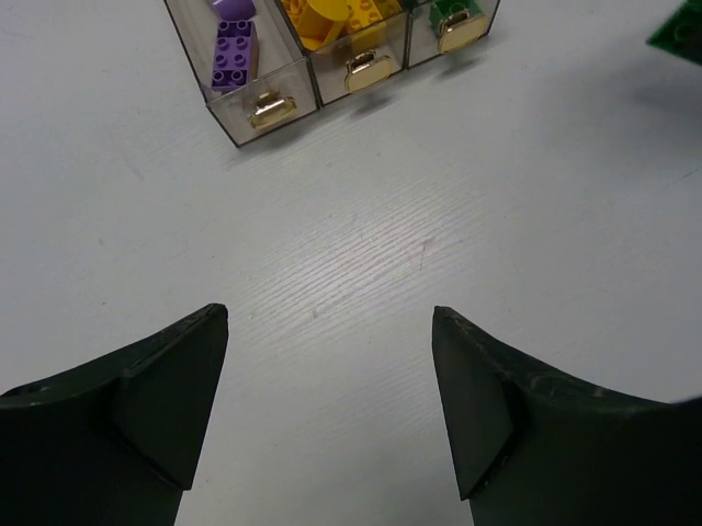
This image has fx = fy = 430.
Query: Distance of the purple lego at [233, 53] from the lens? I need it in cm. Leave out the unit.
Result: 35.8
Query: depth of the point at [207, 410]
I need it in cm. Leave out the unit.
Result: 12.9
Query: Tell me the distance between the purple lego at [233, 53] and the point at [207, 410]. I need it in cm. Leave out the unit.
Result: 32.3
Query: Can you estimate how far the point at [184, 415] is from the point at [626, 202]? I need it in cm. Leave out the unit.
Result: 34.5
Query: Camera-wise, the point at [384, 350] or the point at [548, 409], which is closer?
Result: point at [548, 409]
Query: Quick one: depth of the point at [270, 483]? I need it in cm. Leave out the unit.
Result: 30.6
